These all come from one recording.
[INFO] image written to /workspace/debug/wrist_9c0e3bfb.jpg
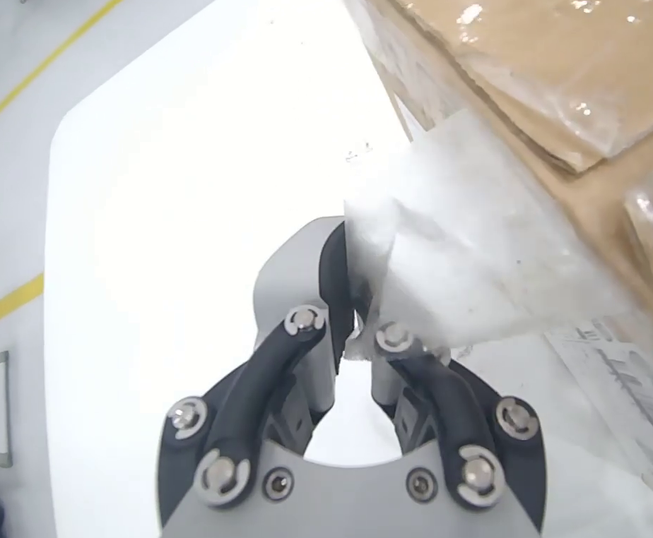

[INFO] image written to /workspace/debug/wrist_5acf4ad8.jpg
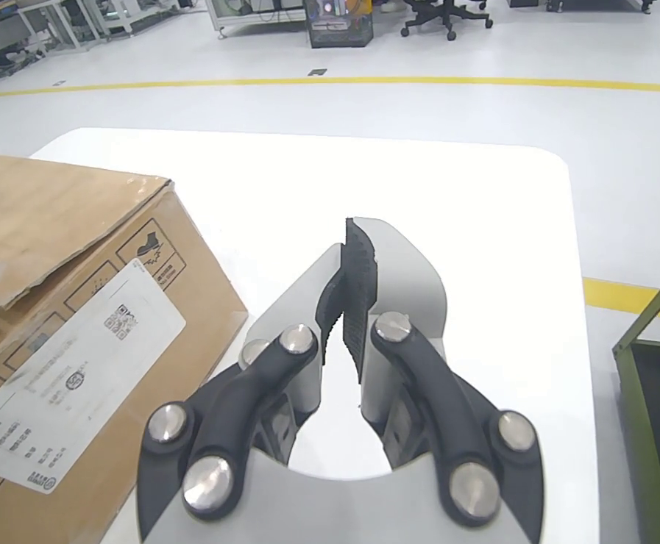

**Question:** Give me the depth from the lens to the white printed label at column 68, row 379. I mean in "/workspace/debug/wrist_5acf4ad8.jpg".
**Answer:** The depth is 20.7 cm.

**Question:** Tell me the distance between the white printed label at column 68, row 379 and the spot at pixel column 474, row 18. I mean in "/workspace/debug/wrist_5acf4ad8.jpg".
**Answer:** Around 324.8 cm, point to point.

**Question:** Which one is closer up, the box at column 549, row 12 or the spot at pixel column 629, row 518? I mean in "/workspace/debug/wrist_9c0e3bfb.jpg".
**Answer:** Closer: the box at column 549, row 12

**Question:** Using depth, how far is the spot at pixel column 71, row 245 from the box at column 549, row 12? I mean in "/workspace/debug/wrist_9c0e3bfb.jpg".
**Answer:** ~48.9 cm

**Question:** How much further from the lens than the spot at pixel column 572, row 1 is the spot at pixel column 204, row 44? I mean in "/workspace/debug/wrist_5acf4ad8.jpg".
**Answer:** 81.4 cm behind.

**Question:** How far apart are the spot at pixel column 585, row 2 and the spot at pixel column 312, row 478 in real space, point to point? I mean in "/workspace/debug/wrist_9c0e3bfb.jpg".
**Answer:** About 10.8 cm, straight-line.

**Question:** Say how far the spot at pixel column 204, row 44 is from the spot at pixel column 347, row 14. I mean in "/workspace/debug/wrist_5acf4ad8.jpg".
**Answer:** About 156.7 cm.

